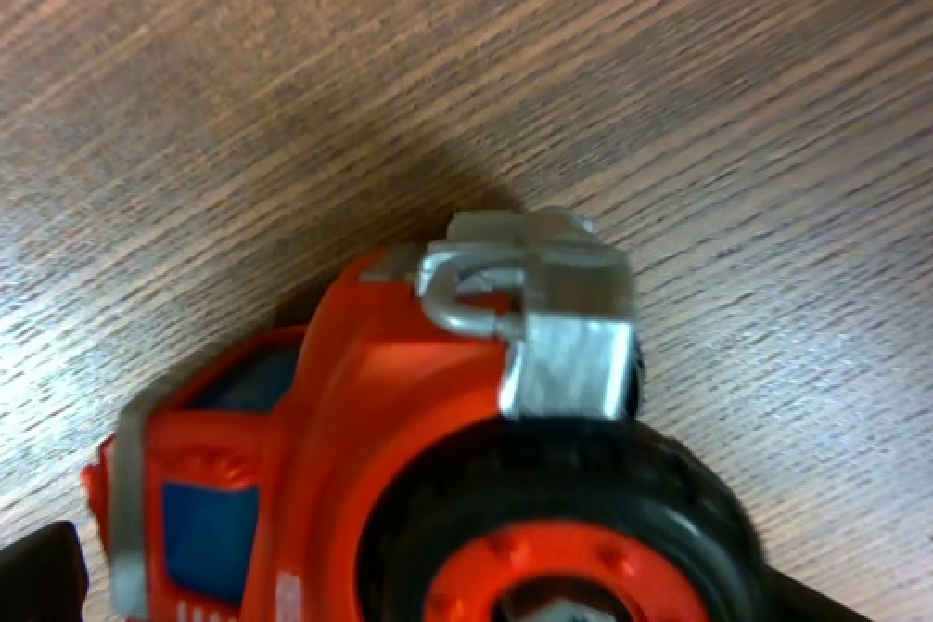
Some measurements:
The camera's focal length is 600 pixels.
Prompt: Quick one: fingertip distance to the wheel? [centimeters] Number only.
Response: 5.6

